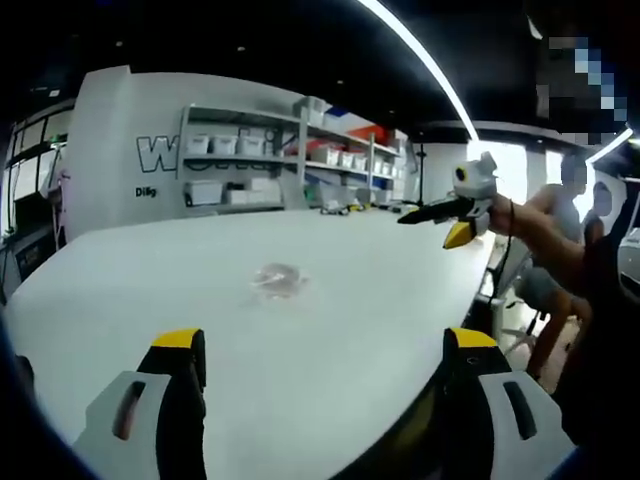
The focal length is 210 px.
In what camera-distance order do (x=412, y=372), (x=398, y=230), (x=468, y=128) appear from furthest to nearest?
1. (x=468, y=128)
2. (x=398, y=230)
3. (x=412, y=372)

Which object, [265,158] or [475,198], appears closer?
[475,198]

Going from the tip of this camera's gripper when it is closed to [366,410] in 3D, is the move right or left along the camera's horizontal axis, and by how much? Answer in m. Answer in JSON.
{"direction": "right", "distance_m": 0.036}

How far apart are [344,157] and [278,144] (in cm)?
102.1

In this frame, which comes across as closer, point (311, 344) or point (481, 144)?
point (311, 344)

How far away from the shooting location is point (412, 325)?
0.803 feet

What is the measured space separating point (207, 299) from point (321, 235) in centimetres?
49.4

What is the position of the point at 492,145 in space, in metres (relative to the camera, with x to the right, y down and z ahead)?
(4.139, -2.336, 3.595)

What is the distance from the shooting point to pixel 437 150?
4584mm

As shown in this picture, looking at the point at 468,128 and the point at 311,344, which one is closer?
the point at 311,344

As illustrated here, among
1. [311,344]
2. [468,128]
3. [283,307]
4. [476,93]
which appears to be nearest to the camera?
[311,344]

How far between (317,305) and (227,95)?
299.3 centimetres

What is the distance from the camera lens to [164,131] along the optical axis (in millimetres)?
1687

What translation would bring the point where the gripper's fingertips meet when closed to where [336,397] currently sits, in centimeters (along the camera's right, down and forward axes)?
(1.3, 8.0, 1.7)

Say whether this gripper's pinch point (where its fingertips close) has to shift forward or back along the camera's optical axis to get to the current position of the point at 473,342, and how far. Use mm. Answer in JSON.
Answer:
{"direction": "back", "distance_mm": 46}

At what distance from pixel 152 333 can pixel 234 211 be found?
2.21 m

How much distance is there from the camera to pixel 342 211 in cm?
125.8

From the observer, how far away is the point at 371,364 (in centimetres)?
18.1

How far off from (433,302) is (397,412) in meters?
0.22

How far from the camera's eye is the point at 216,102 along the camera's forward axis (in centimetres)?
203.6

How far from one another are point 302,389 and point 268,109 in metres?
3.22

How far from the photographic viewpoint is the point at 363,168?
345.2 cm

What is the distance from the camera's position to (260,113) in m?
2.08

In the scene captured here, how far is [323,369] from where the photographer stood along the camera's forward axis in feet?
0.57

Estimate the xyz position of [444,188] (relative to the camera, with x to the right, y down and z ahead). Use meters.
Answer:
(3.022, -1.306, 4.622)

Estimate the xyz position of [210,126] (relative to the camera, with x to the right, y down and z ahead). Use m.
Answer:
(-1.385, -1.386, 2.041)

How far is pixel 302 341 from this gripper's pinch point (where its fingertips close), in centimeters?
11.0
